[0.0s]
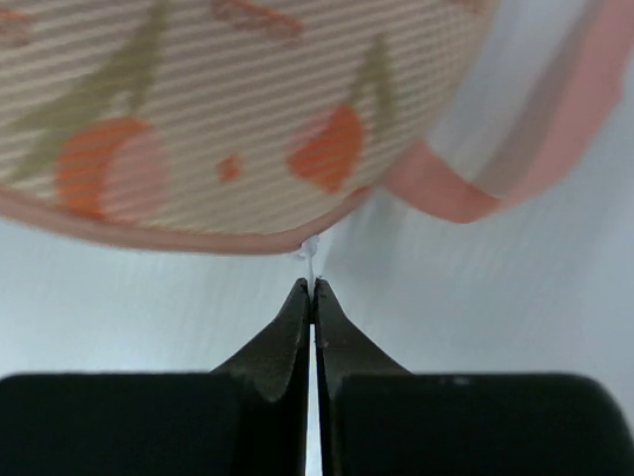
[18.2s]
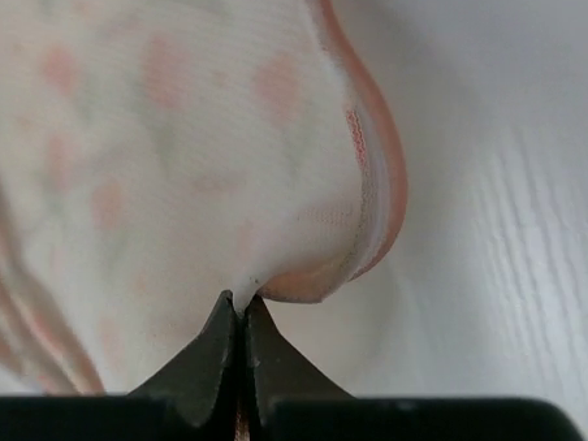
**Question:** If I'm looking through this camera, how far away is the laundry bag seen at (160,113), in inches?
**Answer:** 7.9

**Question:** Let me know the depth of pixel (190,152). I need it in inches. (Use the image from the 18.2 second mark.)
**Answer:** 7.8

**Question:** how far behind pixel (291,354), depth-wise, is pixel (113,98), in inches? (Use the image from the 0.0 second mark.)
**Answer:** 1.0

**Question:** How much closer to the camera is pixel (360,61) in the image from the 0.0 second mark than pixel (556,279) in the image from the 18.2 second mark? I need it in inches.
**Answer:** 1.9

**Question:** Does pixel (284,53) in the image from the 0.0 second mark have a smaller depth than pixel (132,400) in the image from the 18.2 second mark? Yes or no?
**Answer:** No.

